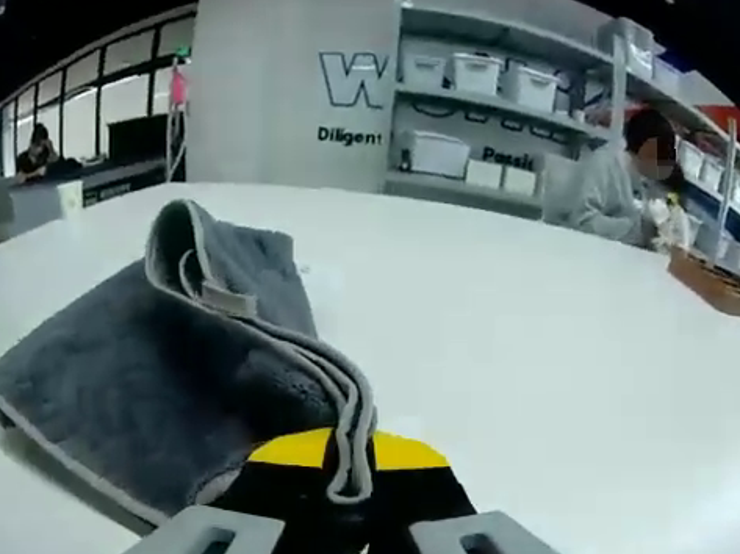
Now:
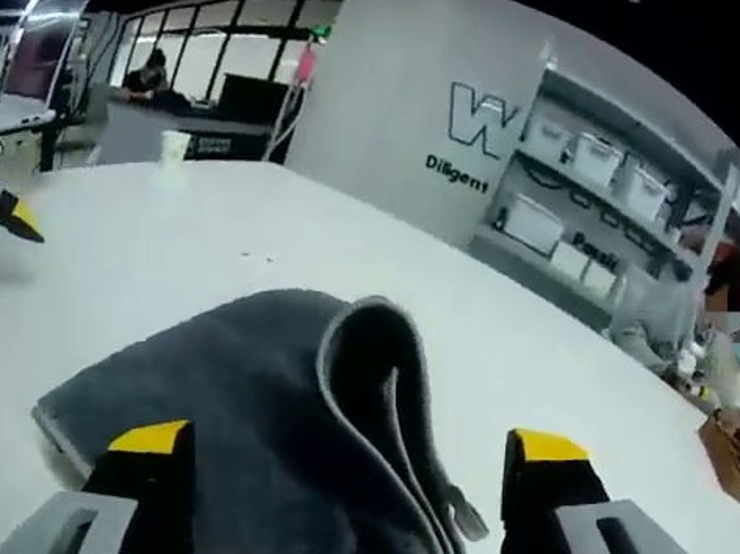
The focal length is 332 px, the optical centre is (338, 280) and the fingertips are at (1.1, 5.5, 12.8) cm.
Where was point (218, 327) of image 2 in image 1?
[111, 287]
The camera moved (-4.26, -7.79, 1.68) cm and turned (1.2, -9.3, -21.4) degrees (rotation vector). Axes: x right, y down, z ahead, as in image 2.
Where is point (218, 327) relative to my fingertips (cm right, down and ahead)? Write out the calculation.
Match in image 1: (111, 287)
Lens distortion: too large to triangulate
Depth ≈ 21.3 cm
Right of the camera ≈ -8.2 cm
Down from the camera ≈ 3.2 cm
Offset = (right, down, depth) - fingertips = (-8.2, 3.2, 21.3) - (1.1, 5.5, 12.8) = (-9.3, -2.3, 8.5) cm
Between the fingers? no
